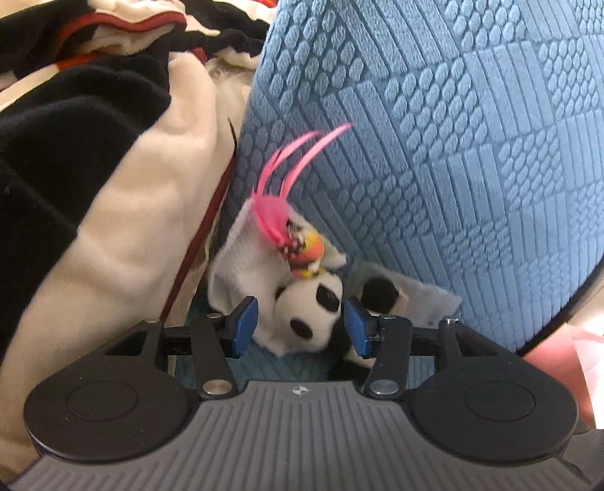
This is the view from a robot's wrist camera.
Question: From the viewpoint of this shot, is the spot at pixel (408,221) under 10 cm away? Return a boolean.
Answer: false

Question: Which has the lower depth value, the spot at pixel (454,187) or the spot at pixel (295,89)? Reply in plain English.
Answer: Closer: the spot at pixel (295,89)

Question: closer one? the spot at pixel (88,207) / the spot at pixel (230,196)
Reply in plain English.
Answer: The closer one is the spot at pixel (88,207).

